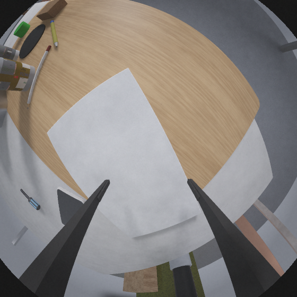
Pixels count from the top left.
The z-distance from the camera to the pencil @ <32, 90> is 11.6cm.
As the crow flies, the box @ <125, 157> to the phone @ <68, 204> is 17.6cm.
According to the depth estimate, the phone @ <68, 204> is 17.4cm from the camera.
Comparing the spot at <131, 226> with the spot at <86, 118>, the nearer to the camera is the spot at <86, 118>.
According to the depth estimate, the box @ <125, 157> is 13.4cm from the camera.
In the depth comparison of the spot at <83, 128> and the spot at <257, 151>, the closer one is the spot at <83, 128>.
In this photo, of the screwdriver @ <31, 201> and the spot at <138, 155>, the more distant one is the screwdriver @ <31, 201>.
